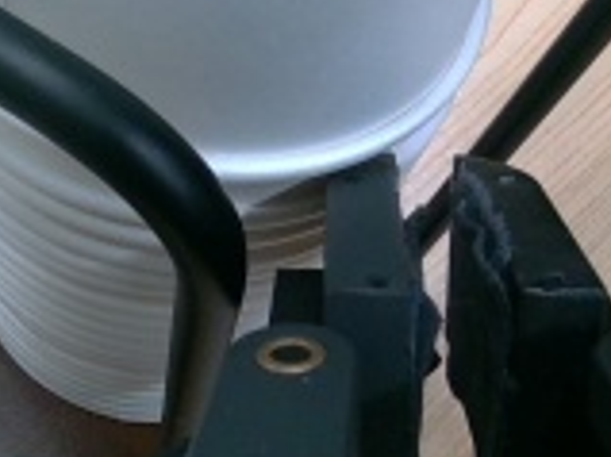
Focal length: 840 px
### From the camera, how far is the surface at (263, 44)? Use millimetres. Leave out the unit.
80

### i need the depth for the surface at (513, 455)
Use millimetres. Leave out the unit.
76

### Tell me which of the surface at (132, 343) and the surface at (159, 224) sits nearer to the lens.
surface at (159, 224)

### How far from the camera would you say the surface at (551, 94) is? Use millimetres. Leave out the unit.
128

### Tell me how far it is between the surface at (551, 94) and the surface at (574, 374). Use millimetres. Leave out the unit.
66

